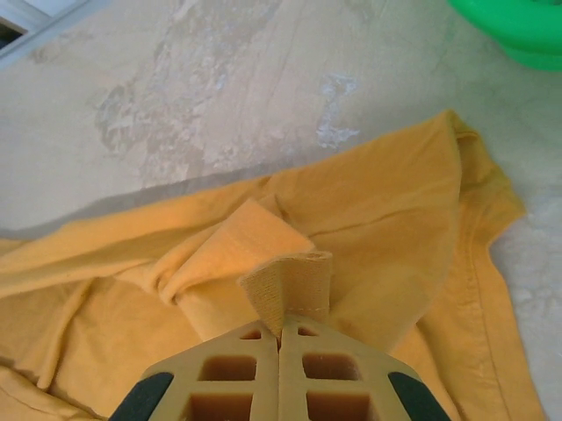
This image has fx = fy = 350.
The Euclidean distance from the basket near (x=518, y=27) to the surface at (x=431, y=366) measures 6.8 inches.
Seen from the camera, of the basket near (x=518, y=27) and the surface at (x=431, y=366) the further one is the surface at (x=431, y=366).
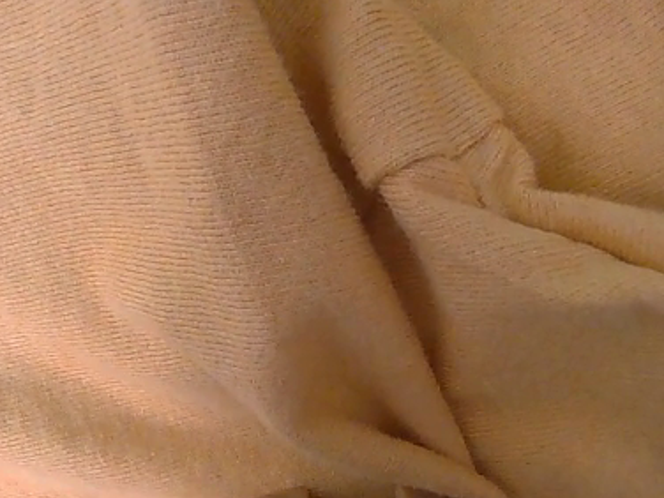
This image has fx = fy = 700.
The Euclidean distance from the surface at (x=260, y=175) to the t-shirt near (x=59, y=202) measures 1.2 inches.
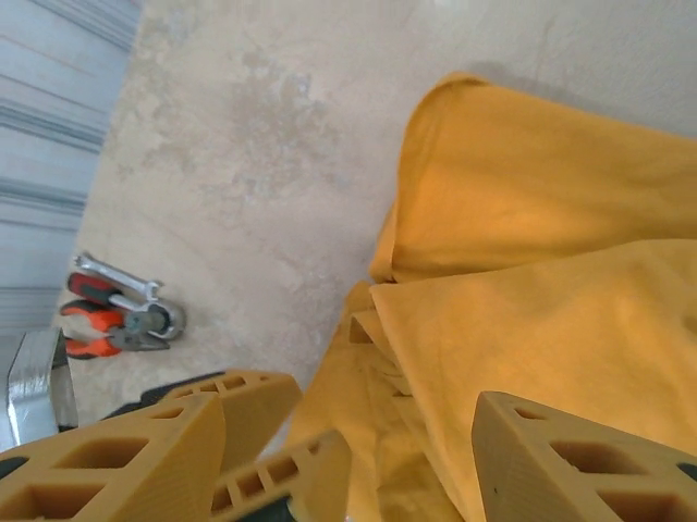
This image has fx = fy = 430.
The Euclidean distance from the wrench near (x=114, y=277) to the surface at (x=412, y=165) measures 11.6 inches.
